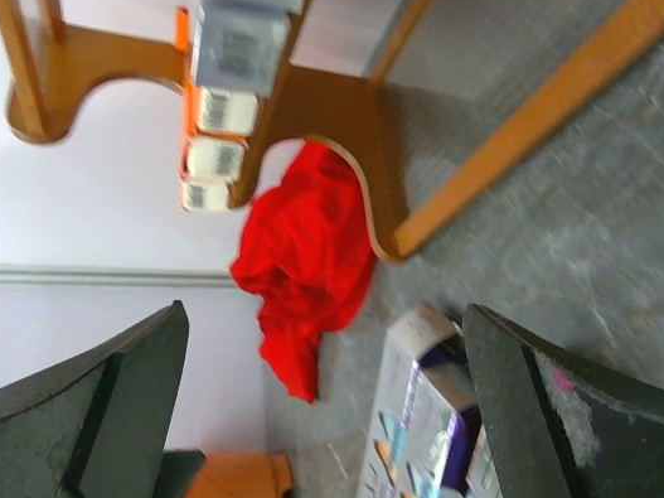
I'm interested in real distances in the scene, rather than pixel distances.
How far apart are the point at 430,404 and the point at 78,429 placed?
0.259m

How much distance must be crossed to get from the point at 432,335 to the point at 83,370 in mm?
274

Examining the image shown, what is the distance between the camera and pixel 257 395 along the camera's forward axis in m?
0.965

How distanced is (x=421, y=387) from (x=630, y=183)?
0.568ft

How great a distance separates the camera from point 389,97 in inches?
17.95

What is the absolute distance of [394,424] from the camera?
0.359 meters

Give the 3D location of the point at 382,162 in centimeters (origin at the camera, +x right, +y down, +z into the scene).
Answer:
(4.4, -7.6, 43.2)

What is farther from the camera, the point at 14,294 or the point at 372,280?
the point at 14,294

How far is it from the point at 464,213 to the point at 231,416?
29.02 inches

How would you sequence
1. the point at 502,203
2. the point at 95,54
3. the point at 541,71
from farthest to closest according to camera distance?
the point at 95,54 → the point at 502,203 → the point at 541,71

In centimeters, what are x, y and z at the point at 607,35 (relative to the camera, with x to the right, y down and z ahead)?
(12.5, -9.6, 22.0)

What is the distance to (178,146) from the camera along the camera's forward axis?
647 mm

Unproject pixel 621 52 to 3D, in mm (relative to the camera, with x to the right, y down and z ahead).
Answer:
(128, -87, 216)

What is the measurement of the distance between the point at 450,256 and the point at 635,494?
0.307 metres

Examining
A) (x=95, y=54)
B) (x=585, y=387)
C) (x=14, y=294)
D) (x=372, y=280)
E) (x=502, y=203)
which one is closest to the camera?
(x=585, y=387)

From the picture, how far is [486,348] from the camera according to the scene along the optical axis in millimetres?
129

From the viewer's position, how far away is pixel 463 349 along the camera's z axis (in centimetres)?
35.3

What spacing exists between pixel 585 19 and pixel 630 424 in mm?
257

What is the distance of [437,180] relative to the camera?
0.386 meters

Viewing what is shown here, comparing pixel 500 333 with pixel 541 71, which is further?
pixel 541 71

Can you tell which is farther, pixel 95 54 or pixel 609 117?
pixel 95 54

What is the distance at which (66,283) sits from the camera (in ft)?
3.132

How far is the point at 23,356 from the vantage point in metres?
0.890
